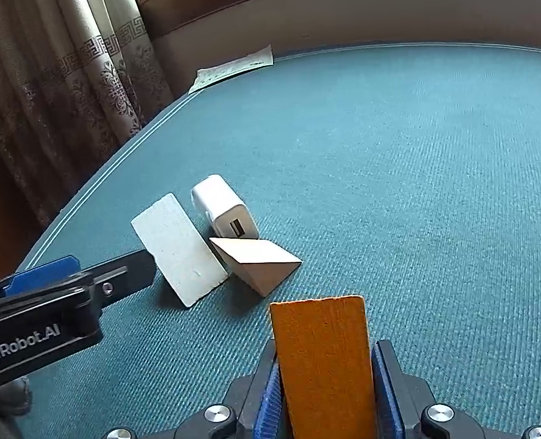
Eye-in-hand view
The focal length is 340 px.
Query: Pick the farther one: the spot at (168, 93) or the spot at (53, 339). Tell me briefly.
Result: The spot at (168, 93) is the farther one.
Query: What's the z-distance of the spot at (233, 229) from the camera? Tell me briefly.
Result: The camera is 184mm from the spot at (233, 229).
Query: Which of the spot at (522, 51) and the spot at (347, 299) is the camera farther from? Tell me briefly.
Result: The spot at (522, 51) is deeper.
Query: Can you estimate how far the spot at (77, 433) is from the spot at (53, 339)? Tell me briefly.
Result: Approximately 99mm.
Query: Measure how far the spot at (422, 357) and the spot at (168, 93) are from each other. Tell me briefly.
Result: About 800mm apart.
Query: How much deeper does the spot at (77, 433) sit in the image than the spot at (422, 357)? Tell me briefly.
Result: by 26mm
